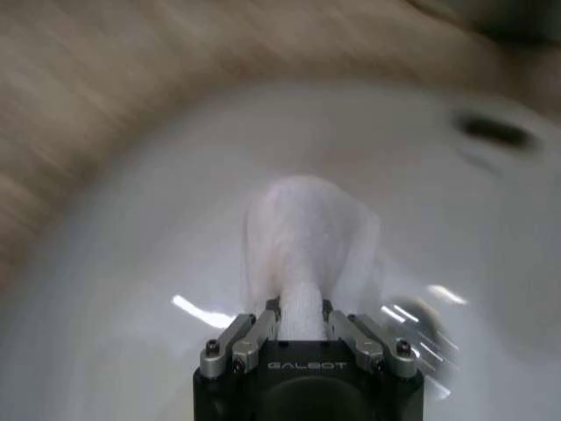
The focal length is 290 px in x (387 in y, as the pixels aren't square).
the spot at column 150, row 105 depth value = 182 mm
